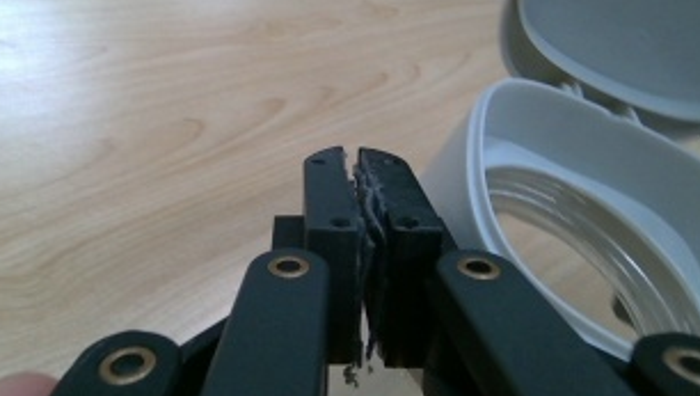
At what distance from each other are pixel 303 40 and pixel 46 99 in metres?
0.158

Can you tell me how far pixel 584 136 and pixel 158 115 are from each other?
0.169 metres

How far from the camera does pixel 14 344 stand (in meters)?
0.134

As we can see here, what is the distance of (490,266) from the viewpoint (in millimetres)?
77

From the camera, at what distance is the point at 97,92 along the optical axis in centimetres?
21.0

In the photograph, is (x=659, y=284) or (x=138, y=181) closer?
(x=659, y=284)

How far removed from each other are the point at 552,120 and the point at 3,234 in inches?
7.12

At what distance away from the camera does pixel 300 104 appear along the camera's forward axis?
26.1 cm

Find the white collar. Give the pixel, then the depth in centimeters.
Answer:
[504, 138], 16.4 centimeters

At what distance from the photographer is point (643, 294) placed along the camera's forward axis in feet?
0.480

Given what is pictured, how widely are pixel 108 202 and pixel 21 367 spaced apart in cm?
6.4

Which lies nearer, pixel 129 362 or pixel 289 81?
pixel 129 362

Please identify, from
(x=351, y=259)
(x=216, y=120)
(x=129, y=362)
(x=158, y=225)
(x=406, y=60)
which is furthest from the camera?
(x=406, y=60)

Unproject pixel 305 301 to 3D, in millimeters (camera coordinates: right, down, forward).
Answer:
(-6, 14, 66)

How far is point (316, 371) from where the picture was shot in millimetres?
55

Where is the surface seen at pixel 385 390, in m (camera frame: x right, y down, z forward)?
(0.011, 0.064, 0.168)

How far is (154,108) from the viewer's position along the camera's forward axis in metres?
0.217

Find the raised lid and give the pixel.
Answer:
(650, 12)

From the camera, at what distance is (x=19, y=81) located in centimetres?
19.7
